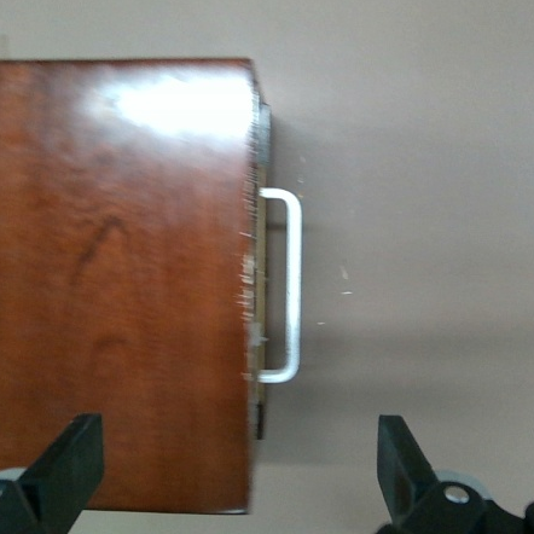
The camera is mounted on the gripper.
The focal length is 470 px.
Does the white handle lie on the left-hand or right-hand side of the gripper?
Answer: Right, that's it.
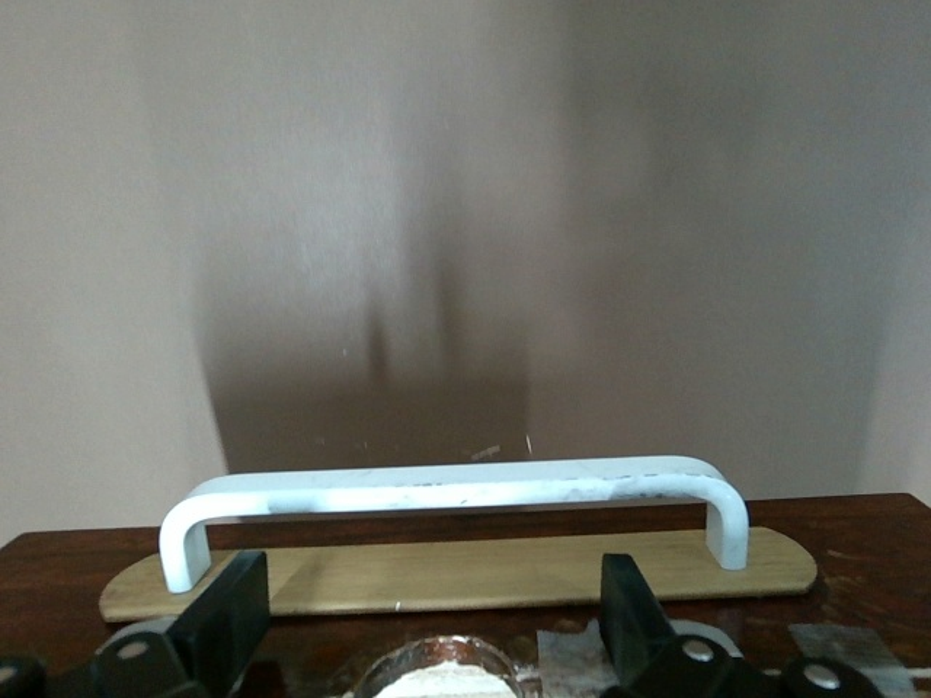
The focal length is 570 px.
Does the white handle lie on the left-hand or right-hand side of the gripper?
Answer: Right, that's it.
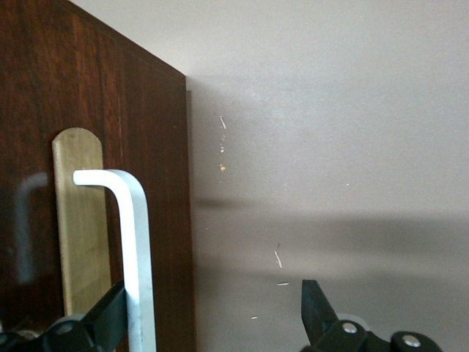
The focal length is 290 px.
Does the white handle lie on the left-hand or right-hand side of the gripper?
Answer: Left, that's it.
